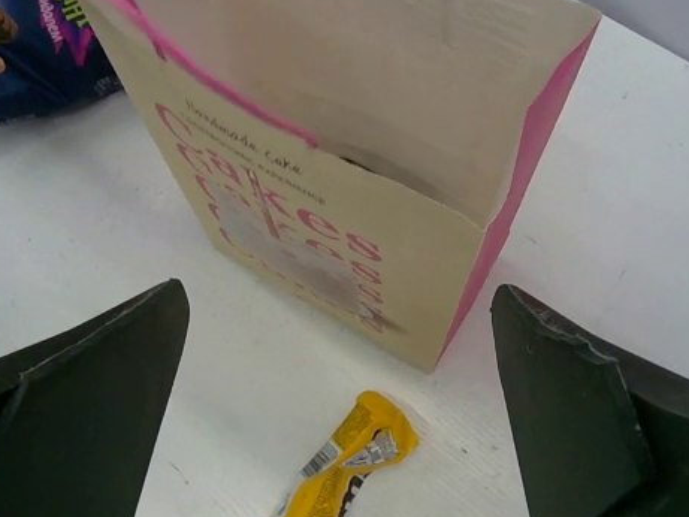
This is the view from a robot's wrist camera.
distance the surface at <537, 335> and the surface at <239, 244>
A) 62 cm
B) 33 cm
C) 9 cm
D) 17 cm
B
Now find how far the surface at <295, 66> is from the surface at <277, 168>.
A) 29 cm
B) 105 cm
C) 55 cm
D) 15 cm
D
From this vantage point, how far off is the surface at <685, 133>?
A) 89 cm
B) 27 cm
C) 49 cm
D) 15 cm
C
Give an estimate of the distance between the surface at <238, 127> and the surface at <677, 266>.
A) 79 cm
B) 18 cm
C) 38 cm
C
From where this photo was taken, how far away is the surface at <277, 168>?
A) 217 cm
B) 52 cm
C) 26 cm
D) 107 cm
C
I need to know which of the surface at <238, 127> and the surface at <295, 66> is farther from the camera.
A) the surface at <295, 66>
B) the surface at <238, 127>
A
